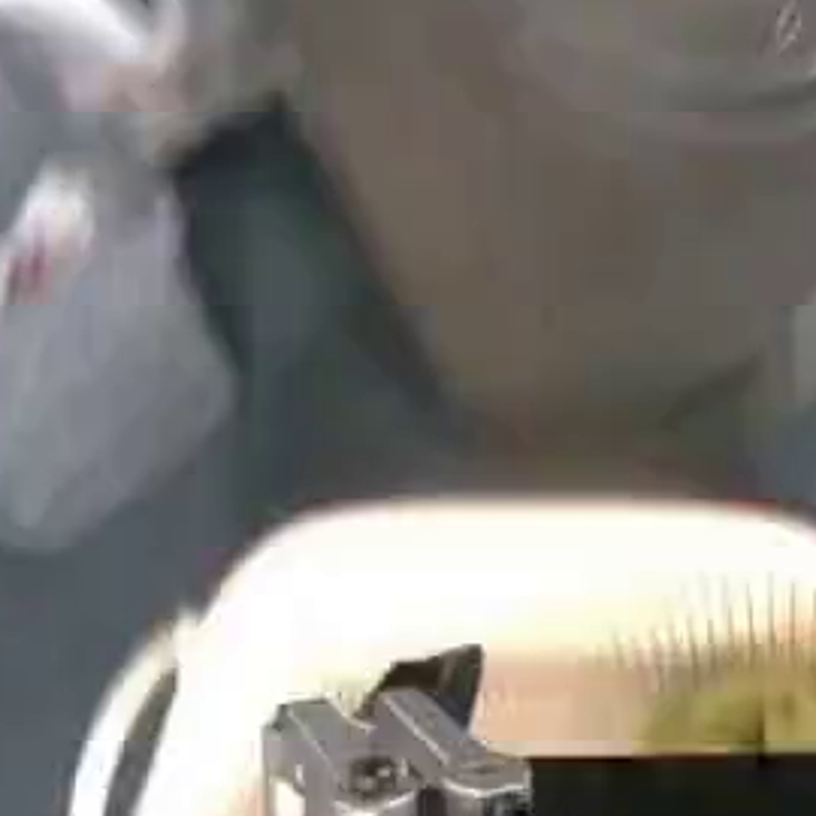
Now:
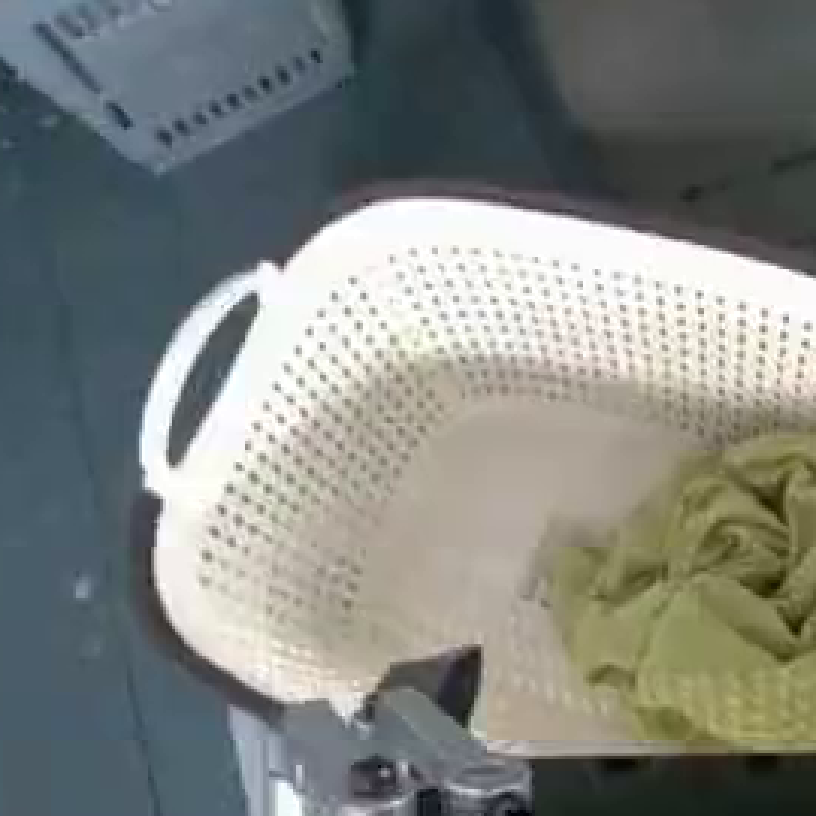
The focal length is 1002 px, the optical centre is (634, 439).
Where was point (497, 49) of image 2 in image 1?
[377, 349]
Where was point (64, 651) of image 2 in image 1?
out of view
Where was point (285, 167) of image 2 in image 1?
[183, 506]
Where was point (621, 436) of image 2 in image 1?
[580, 709]
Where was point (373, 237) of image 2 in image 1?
[288, 572]
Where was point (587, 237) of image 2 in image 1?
[507, 526]
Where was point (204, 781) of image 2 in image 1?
out of view
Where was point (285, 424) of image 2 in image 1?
[225, 790]
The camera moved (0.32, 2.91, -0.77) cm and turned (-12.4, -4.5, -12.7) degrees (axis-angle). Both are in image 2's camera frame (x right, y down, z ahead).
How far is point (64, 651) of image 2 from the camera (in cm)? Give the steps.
Match in image 1: out of view, so can't triangulate
Estimated depth ≈ 69.8 cm
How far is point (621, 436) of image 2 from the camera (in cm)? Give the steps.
Match in image 1: (580, 709)
Lens distortion: small
With the camera's turn undone = (580, 709) rotated by (12.4, 4.5, 12.7) degrees = (626, 478)
Parallax in y = 478 - 436 = 42 px
Pixels from centre = 478 - 439 = 39 px
Depth = (focal length * move down - pixels from centre * move ahead) / parallax = (1002 * 2.91 - 39 * (-0.77)) / 42 = (2915.82 - (-30.03)) / 42 = 2945.85 / 42 = 70.1 cm
